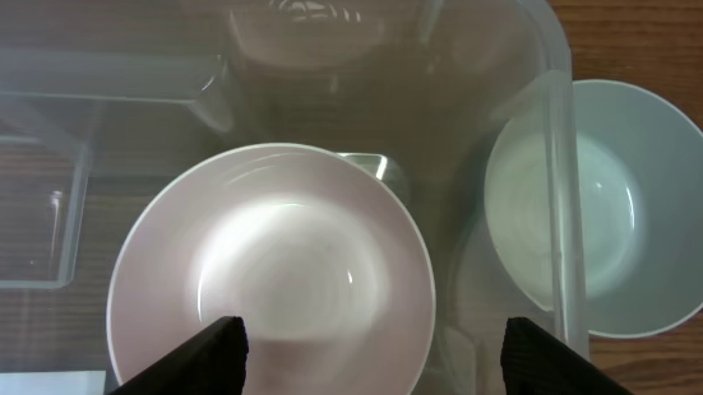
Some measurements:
Straight-line distance, the surface at column 676, row 124 to the surface at column 667, row 33 (inches)? Leave out the unit.
Answer: 3.8
between the surface at column 443, row 382 and the surface at column 667, row 33 which is further from camera
Answer: surface at column 667, row 33
what depth is the surface at column 676, row 124 at
Use inches. Leave out the unit.
Answer: 7.8
From the camera, how far is the surface at column 604, row 352 (inches)? Leave out the unit.
Answer: 8.6
Depth reading at the surface at column 19, row 266 (inches)? Leave out the unit.
Answer: 8.5
I'd like to know the distance between the surface at column 77, row 229 and the surface at column 19, row 266. Use inches. Leave out the unit.
Answer: 1.3
